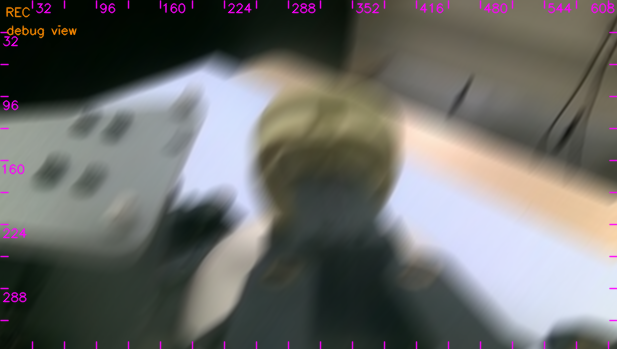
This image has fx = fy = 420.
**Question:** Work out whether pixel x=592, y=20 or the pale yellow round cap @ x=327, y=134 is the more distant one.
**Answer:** pixel x=592, y=20

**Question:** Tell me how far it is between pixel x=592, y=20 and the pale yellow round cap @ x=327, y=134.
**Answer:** 136.0 centimetres

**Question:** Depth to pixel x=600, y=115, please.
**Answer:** 126.8 centimetres

